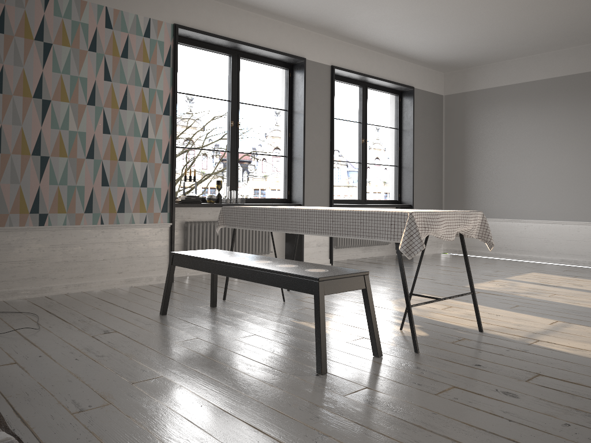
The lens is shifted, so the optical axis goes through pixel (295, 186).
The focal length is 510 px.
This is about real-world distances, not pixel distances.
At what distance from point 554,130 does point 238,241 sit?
471 centimetres

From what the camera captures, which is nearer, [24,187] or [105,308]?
[105,308]

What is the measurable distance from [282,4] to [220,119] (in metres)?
37.4

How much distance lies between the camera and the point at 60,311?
376 centimetres

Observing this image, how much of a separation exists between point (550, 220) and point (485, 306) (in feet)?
12.3

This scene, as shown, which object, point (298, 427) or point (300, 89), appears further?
point (300, 89)

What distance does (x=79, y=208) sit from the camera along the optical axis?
457 cm

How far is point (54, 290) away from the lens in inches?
173

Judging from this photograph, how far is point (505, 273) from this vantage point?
605cm

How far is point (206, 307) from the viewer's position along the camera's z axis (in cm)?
398

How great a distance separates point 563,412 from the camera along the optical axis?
2.05m

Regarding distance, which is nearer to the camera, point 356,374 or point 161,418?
point 161,418

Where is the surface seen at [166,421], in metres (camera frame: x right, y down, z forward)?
(-0.49, 0.89, 1.93)

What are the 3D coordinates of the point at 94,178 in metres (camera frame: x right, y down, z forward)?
(-1.83, -0.07, 4.66)

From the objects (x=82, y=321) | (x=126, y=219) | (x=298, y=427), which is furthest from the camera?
(x=126, y=219)

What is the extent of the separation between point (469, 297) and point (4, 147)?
414 cm

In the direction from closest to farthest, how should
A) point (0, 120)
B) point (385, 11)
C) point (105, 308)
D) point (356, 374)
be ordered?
point (356, 374) < point (105, 308) < point (0, 120) < point (385, 11)

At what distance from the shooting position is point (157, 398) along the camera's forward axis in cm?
215

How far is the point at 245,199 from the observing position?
237 inches

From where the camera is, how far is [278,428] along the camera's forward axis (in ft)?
6.16

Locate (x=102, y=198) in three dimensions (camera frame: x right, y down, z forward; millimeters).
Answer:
(-1779, 111, 4705)

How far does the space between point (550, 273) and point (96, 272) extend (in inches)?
201

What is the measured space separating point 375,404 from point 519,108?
6569 mm
